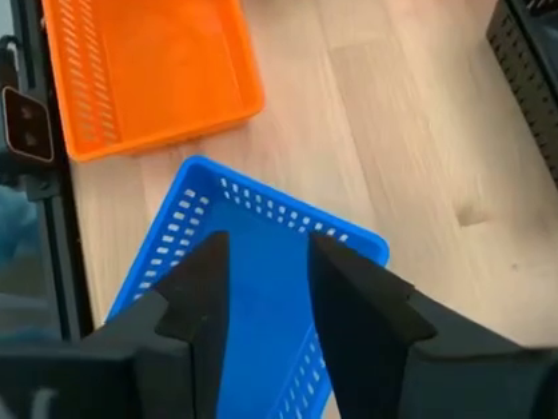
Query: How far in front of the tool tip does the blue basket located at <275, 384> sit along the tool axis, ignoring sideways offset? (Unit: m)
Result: ~0.103 m.
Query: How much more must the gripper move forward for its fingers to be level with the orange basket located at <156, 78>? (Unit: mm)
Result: ~211 mm.
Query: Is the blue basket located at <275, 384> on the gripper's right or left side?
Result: Right.
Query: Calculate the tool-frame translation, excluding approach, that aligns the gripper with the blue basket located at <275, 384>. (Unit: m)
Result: Right by 0.017 m, down by 0.149 m.
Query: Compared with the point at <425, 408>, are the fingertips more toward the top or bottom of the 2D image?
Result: Top.
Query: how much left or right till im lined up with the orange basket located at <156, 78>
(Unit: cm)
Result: Left by 6.2 cm.
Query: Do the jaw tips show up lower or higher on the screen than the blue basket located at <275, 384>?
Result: Higher.
